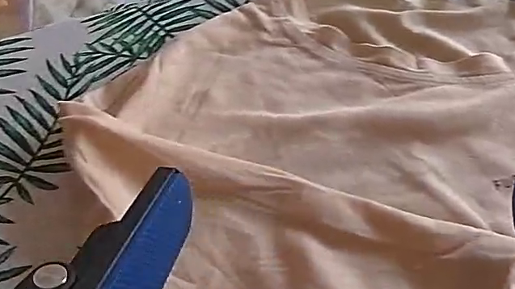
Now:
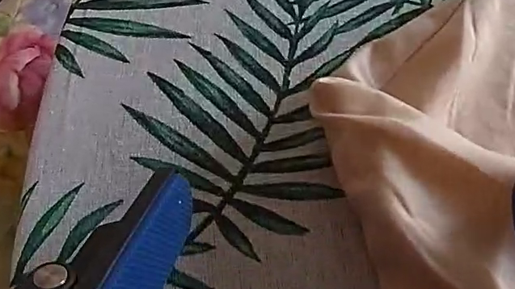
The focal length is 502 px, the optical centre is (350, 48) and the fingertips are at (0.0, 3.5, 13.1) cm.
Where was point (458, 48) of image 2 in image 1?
[144, 81]
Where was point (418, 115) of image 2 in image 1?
[112, 118]
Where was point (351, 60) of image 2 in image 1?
[86, 93]
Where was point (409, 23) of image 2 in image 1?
[130, 69]
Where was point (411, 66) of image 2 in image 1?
[121, 94]
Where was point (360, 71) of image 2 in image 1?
[90, 99]
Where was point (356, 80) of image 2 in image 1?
[83, 102]
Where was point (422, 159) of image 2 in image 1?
[102, 138]
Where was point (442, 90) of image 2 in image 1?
[131, 106]
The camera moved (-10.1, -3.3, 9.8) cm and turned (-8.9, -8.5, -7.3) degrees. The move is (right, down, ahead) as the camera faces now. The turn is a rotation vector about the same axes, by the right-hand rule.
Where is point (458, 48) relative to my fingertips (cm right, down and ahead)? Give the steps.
Same point in image 1: (144, 81)
Lens distortion: too large to triangulate
Depth ≈ 15.9 cm
Right of the camera = (x - centre x) × depth / focal length = (458 - 350) × 15.9 / 502 = 3.4 cm
Down from the camera = (y - centre y) × depth / focal length = (48 - 48) × 15.9 / 502 = 0.0 cm
Offset = (right, down, depth) - fingertips = (3.4, 0.0, 15.9) - (0.0, 3.5, 13.1) = (3.4, -3.5, 2.8) cm
Between the fingers? no
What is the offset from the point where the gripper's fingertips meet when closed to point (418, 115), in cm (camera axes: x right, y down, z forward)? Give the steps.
Same point in image 1: (112, 118)
Lens distortion: too large to triangulate
Depth ≈ 13.7 cm
Right of the camera = (x - centre x) × depth / focal length = (418 - 350) × 13.7 / 502 = 1.9 cm
Down from the camera = (y - centre y) × depth / focal length = (115 - 48) × 13.7 / 502 = 1.8 cm
Offset = (right, down, depth) - fingertips = (1.9, 1.8, 13.7) - (0.0, 3.5, 13.1) = (1.9, -1.7, 0.6) cm
Between the fingers? maybe
